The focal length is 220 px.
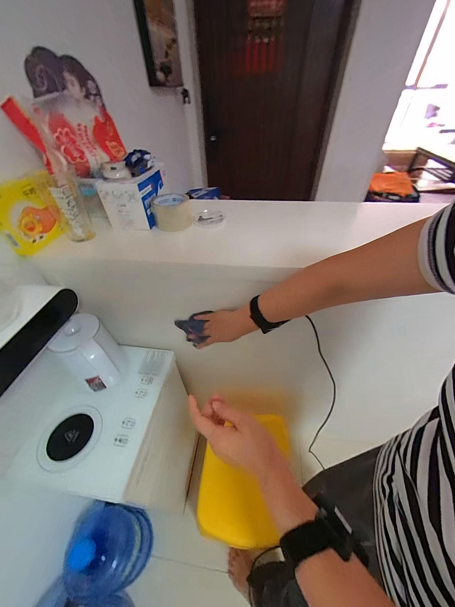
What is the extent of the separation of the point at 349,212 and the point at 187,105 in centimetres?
130.7

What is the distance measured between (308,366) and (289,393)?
12.0cm

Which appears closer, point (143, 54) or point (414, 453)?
point (414, 453)

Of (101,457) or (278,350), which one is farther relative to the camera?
(278,350)

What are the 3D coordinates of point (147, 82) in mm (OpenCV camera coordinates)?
(-411, -1135, 1143)

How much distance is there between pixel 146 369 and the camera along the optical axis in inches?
23.27

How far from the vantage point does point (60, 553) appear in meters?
1.13

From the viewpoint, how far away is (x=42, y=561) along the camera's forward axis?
3.616 ft

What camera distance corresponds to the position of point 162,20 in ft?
4.26

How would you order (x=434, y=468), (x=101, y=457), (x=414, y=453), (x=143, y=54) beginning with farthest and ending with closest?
(x=143, y=54), (x=101, y=457), (x=414, y=453), (x=434, y=468)

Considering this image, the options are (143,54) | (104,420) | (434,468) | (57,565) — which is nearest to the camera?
(434,468)

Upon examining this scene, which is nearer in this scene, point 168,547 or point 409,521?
point 409,521

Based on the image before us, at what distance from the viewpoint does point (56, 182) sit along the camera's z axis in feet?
1.56

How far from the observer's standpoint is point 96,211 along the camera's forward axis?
598 mm

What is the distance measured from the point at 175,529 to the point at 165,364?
0.71 metres

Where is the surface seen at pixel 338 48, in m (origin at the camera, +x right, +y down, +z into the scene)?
(0.538, -1.234, 1.078)

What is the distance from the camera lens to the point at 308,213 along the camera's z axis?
26.39 inches

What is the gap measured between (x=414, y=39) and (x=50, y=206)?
199.5 centimetres

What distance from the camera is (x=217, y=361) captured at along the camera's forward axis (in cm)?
78.7

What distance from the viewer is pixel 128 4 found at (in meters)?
0.85

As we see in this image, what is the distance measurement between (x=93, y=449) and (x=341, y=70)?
75.43 inches

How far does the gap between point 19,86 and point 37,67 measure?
11.8 cm

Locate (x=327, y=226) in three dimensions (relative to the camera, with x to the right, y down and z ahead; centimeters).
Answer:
(31.0, -23.8, 69.1)
